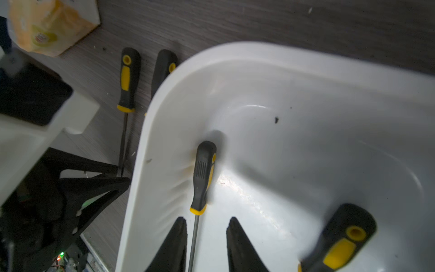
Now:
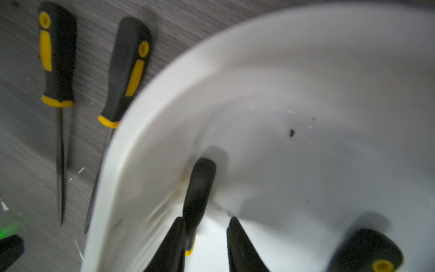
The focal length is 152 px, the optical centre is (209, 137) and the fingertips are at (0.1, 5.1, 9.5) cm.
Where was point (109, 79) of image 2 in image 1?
[151, 89]
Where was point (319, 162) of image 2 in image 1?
[300, 143]
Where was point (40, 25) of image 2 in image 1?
[123, 63]
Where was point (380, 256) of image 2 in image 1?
[353, 223]
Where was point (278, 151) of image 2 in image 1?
[267, 134]
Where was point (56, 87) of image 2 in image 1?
[128, 100]
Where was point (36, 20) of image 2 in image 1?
[117, 58]
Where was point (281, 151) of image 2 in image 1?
[269, 134]
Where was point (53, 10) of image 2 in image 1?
[132, 53]
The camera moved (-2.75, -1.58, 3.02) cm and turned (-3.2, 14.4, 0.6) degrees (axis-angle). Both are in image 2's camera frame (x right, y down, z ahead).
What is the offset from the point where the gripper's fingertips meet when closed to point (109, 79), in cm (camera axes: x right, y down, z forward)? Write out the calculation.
In image 1: (151, 89)
Lens distortion: small
With the camera's turn undone = (151, 89) rotated by (3.2, -14.4, -0.6) degrees = (99, 72)
Shift in x = 99 - 109 = -10 px
Pixels from centre = 99 - 209 = -110 px
Depth = (focal length · move right - pixels from centre · move ahead) / shift = (152 · (-2.75) - (-110) · 3.02) / (-10) = (-418 - (-332.2)) / (-10) = -85.8 / (-10) = 8.6 cm
Right of the camera ≈ -5.6 cm
Down from the camera ≈ -3.0 cm
From the fingertips = (right, down, depth) - fingertips = (-5.6, -3.0, 8.6) - (0.1, 5.1, 9.5) = (-5.7, -8.1, -0.9) cm
Would closing now pinch that exact spot? no
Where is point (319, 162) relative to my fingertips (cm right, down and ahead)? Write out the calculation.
In image 1: (300, 143)
Lens distortion: small
With the camera's turn undone = (300, 143) rotated by (3.2, -14.4, -0.6) degrees = (254, 134)
Shift in x = 254 - 319 = -65 px
Pixels from centre = 254 - 209 = 45 px
Depth = (focal length · move right - pixels from centre · move ahead) / shift = (152 · (-2.75) - 45 · 3.02) / (-65) = (-418 - 135.9) / (-65) = -553.9 / (-65) = 8.5 cm
Right of the camera = (x - centre x) · depth / focal length = (319 - 209) · 8.5 / 152 = 6.2 cm
Down from the camera = (y - centre y) · depth / focal length = (162 - 137) · 8.5 / 152 = 1.4 cm
From the fingertips = (right, down, depth) - fingertips = (6.2, 1.4, 8.5) - (0.1, 5.1, 9.5) = (6.1, -3.7, -1.0) cm
Would closing now pinch that exact spot? no
